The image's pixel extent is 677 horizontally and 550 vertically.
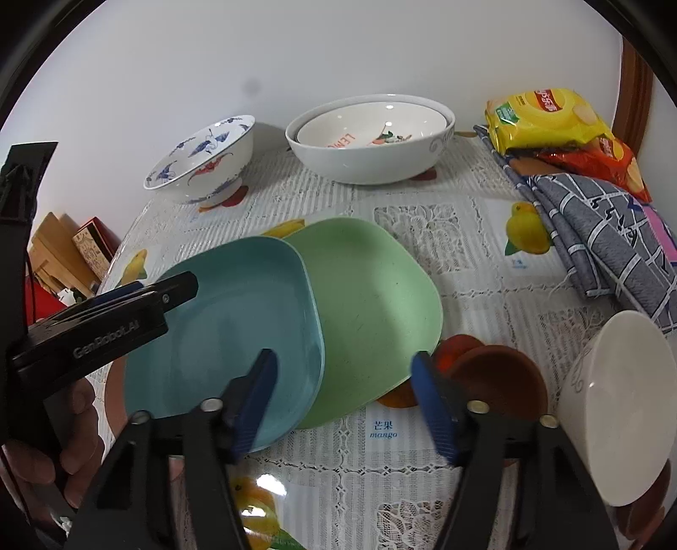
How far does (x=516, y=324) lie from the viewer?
16.4cm

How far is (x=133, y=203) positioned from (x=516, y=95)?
783 mm

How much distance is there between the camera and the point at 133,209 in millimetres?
464

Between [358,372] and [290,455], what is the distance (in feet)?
0.24

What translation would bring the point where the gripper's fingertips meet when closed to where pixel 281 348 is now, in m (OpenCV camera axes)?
(-0.040, 0.001, 0.027)

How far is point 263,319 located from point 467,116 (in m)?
0.42

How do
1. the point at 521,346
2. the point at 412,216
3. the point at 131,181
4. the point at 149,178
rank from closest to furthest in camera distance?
the point at 521,346, the point at 412,216, the point at 149,178, the point at 131,181

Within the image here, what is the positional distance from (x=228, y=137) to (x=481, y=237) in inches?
15.39

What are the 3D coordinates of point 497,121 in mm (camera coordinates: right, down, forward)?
(197, -215, 241)

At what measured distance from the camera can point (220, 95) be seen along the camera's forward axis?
0.30 metres

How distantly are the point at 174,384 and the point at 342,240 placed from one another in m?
0.17

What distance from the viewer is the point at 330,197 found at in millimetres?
277

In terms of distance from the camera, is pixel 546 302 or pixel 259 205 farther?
pixel 259 205

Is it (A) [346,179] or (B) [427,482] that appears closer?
(B) [427,482]

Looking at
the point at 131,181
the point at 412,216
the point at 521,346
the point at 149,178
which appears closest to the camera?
the point at 521,346

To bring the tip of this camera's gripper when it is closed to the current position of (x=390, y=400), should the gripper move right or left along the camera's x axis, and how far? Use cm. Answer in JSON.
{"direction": "right", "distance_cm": 2.9}

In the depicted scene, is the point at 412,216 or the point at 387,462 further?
the point at 412,216

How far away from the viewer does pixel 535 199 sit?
8.32 inches

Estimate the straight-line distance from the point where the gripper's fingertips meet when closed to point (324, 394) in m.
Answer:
0.04

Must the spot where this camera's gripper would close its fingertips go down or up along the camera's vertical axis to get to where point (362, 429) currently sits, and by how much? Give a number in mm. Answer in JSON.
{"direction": "down", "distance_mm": 52}

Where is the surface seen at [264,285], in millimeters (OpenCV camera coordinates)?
(-54, -2, 173)

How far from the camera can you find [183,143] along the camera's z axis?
1.054 ft

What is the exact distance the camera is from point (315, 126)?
0.30 meters

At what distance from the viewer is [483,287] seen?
0.19 metres

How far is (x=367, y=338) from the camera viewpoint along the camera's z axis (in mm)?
176

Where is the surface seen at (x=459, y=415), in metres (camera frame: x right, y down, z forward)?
(0.037, 0.040, 0.070)

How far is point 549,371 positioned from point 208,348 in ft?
0.80
